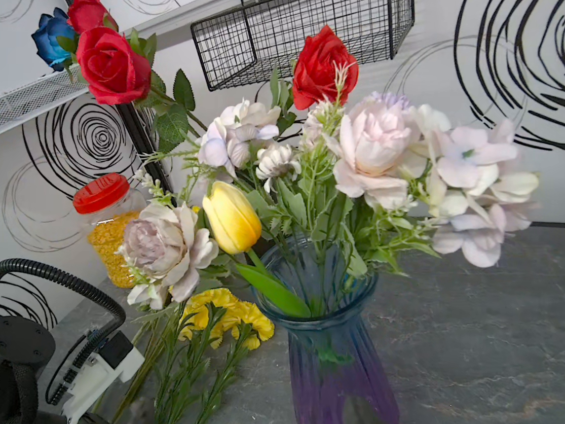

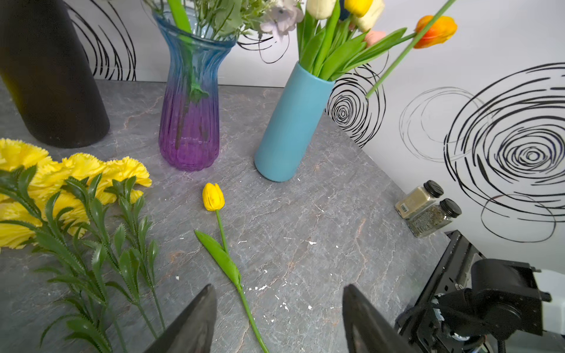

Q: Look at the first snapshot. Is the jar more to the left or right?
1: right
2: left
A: 2
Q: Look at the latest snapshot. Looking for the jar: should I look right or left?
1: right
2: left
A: 1
